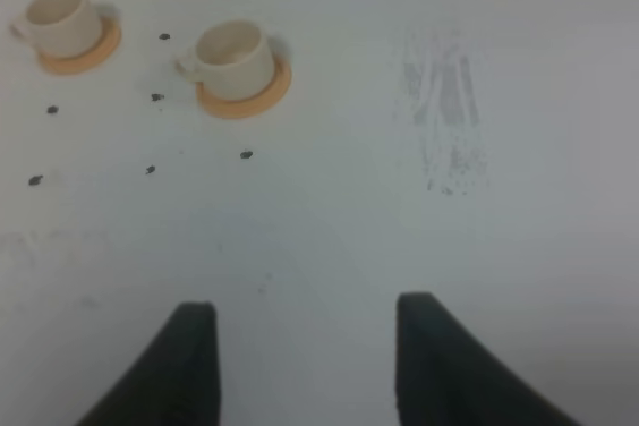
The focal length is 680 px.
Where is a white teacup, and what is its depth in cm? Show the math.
Location: (232, 60)
Edges: (202, 34), (261, 90)
Apparent span = √((261 - 202)² + (90 - 34)²) = 81 px
Real span ≈ 6.2 cm
Depth = focal length × real span / apparent span = 680 × 6.2 / 81 = 52.0 cm
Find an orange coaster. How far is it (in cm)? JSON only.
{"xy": [61, 66], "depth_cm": 57.6}
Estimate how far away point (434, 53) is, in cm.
50.3
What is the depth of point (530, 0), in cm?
51.7
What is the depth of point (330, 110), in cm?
48.8
